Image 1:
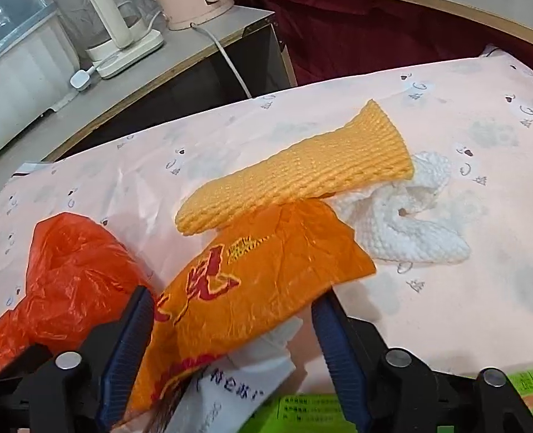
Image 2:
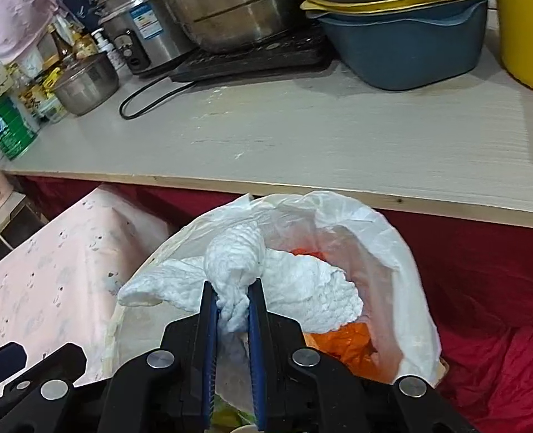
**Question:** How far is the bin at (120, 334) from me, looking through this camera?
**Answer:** Approximately 0.267 m.

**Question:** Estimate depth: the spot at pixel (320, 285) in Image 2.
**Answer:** Depth: 0.150 m.

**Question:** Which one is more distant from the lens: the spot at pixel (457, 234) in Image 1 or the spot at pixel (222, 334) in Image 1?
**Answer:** Probably the spot at pixel (457, 234) in Image 1.

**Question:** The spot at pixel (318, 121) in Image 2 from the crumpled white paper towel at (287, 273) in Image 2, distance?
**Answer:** I'd say 0.241 m.

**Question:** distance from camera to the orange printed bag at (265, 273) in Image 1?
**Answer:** Estimated at 0.113 m.

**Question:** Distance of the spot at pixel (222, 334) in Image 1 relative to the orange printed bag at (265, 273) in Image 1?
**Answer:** About 0.025 m, straight-line.

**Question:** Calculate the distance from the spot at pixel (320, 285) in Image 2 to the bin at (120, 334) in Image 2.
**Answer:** About 0.203 m, straight-line.

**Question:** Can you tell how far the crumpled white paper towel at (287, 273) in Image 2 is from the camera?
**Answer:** Around 0.155 m.

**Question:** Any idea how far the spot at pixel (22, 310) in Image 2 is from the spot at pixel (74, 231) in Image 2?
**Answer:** My estimate is 0.136 m.

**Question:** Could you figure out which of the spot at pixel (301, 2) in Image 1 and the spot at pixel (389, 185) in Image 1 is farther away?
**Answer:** That would be the spot at pixel (301, 2) in Image 1.

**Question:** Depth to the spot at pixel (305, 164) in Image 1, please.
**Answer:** It's 0.181 m away.

